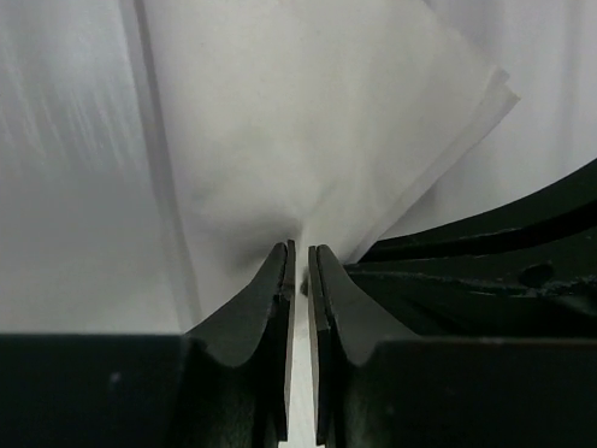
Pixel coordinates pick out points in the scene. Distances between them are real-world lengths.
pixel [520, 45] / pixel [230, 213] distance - 163 mm
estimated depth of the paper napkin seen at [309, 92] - 151 mm
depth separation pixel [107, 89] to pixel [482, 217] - 33 mm
